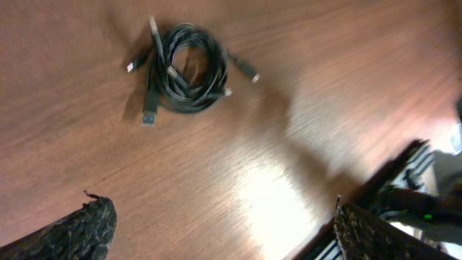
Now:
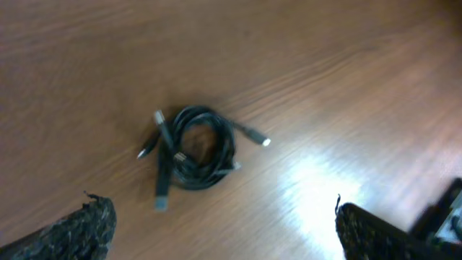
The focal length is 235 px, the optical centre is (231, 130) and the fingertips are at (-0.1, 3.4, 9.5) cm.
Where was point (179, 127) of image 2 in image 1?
[172, 45]
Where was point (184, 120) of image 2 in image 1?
[178, 38]
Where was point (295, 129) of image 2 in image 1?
[285, 70]
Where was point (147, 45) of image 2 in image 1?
out of view
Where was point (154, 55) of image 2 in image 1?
out of view
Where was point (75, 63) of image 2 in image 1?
out of view
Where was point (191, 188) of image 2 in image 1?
[180, 111]
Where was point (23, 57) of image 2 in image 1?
out of view
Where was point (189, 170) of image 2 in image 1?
[180, 88]
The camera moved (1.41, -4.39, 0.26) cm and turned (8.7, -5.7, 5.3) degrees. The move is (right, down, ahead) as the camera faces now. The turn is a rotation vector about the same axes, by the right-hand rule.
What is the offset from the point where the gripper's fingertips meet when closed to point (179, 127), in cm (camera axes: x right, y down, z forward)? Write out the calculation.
Same point in image 1: (172, 45)
Lens distortion: small
Corrected for the turn = (172, 45) rotated by (-8.7, 5.7, -5.3) degrees = (193, 89)
Disparity in y = 89 − 127 = -38 px
Pixels from centre = 89 − 130 = -41 px
Depth = (focal length × move down − pixels from centre × move ahead) ÷ disparity = (235 × (-4.39) − (-41) × 0.26) ÷ (-38) = (-1031.65 − (-10.66)) ÷ (-38) = -1020.99 ÷ (-38) = 26.9 cm
Right of the camera = (x − centre x) × depth ÷ focal length = (179 − 231) × 26.9 ÷ 235 = -6.0 cm
Down from the camera = (y − centre y) × depth ÷ focal length = (127 − 130) × 26.9 ÷ 235 = -0.3 cm
From the fingertips = (right, down, depth) − fingertips = (-6.0, -0.3, 26.9) − (-0.1, 3.4, 9.5) = (-5.9, -3.7, 17.4) cm
Between the fingers? no
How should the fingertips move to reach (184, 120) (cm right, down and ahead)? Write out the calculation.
Same point in image 1: (178, 38)
Lens distortion: small
Corrected for the turn = (178, 38) rotated by (-8.7, 5.7, -5.3) degrees = (198, 82)
Disparity in y = 82 − 120 = -38 px
Pixels from centre = 82 − 130 = -48 px
Depth = (focal length × move down − pixels from centre × move ahead) ÷ disparity = (235 × (-4.39) − (-48) × 0.26) ÷ (-38) = (-1031.65 − (-12.48)) ÷ (-38) = -1019.17 ÷ (-38) = 26.8 cm
Right of the camera = (x − centre x) × depth ÷ focal length = (184 − 231) × 26.8 ÷ 235 = -5.4 cm
Down from the camera = (y − centre y) × depth ÷ focal length = (120 − 130) × 26.8 ÷ 235 = -1.1 cm
From the fingertips = (right, down, depth) − fingertips = (-5.4, -1.1, 26.8) − (-0.1, 3.4, 9.5) = (-5.3, -4.5, 17.3) cm
Between the fingers? no
